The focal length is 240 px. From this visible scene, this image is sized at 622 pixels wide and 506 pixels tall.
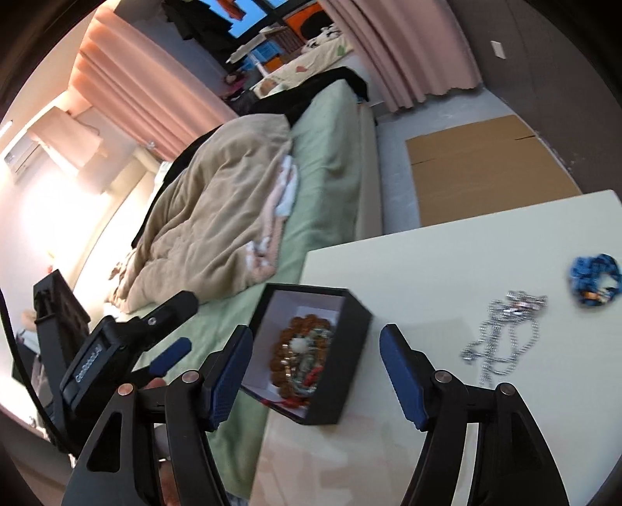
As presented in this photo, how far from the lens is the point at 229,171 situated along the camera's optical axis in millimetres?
556

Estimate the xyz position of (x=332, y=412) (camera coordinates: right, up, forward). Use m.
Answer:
(0.016, -0.125, 0.183)

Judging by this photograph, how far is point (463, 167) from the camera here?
0.79 m

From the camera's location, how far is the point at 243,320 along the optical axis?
0.35 m

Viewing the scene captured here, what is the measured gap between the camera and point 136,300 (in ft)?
2.51

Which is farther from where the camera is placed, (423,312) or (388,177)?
(388,177)

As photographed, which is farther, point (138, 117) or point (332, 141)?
point (138, 117)

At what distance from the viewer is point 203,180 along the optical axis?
618mm

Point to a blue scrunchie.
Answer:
(595, 278)

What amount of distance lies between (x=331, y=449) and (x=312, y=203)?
39.4 centimetres

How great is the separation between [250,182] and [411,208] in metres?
0.63

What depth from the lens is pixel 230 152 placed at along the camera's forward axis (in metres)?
0.55

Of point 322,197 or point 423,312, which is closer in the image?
point 423,312

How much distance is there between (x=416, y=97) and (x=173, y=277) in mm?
1576

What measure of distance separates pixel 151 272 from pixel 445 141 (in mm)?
1338

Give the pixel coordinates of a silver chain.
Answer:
(502, 343)

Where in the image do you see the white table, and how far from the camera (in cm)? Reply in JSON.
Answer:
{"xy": [447, 273], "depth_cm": 20.9}

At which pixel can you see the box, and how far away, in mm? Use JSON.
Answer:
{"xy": [350, 374], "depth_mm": 204}

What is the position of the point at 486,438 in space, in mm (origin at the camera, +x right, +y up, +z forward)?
(59, -59, 50)

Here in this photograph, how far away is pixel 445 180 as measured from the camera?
81.7cm

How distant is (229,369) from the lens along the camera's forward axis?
82 mm
